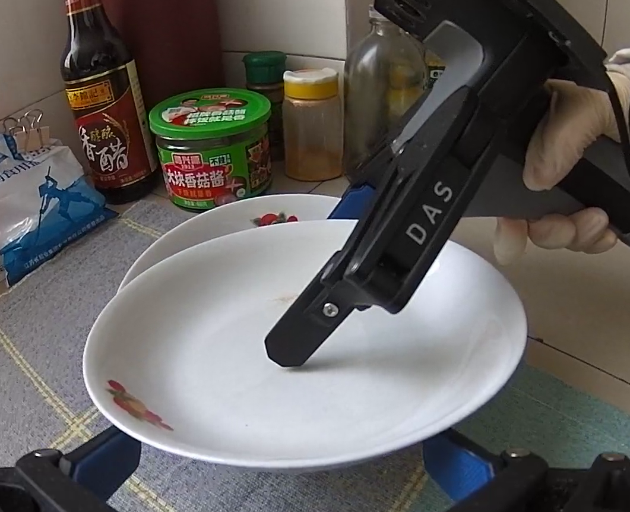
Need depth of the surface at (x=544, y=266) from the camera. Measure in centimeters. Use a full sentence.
From the lens, the surface at (x=544, y=266) is about 30.9 cm away.
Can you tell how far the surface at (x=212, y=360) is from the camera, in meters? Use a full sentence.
The camera sees the surface at (x=212, y=360) at a depth of 0.170 m.
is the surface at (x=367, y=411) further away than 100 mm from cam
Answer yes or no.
yes
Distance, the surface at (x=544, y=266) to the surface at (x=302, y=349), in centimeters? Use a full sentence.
Going straight from the surface at (x=544, y=266) to the surface at (x=302, y=349) covers 23.6 cm.
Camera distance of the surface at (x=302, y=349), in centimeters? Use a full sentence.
From where the picture was taken, the surface at (x=302, y=349) is about 16.1 cm away.
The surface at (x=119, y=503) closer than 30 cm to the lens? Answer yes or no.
yes
